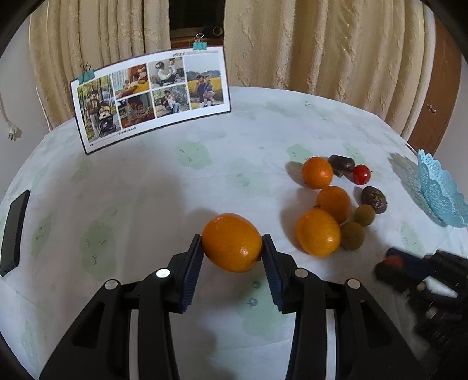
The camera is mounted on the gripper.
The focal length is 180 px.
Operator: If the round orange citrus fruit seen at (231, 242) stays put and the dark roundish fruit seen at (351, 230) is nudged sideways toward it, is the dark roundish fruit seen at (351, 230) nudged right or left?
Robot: left
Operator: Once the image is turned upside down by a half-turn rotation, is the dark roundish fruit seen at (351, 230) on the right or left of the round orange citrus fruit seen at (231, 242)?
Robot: left
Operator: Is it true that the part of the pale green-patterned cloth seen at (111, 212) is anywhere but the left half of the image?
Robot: no
